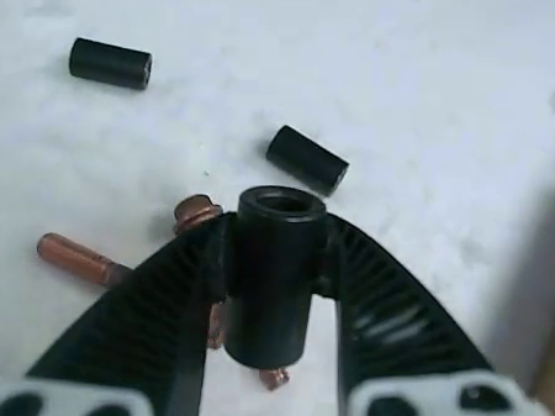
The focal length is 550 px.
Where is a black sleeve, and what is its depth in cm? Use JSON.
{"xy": [276, 282], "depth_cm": 11.9}
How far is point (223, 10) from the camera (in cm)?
31.3
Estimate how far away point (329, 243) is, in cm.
12.1
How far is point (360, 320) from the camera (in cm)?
9.5
